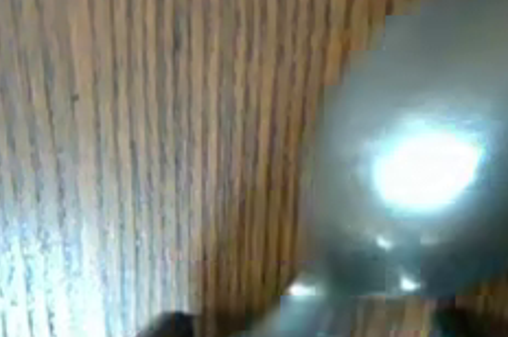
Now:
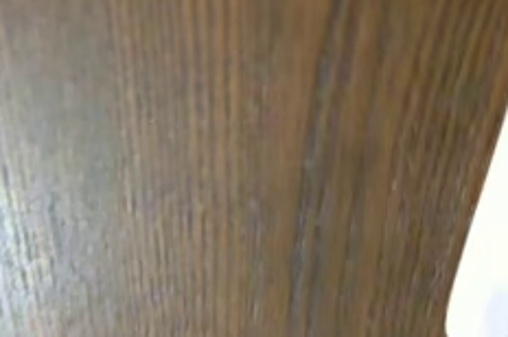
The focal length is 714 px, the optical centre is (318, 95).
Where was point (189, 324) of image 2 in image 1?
out of view
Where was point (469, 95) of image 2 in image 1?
out of view
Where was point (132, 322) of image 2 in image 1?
out of view
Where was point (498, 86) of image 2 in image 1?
out of view
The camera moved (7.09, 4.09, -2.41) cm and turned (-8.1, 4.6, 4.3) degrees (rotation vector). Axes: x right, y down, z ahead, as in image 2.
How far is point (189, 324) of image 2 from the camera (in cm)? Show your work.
Match in image 1: out of view, so can't triangulate
Estimated depth: about 17.5 cm
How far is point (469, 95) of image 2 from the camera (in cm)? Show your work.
Match in image 1: out of view, so can't triangulate
Estimated depth: about 14.2 cm
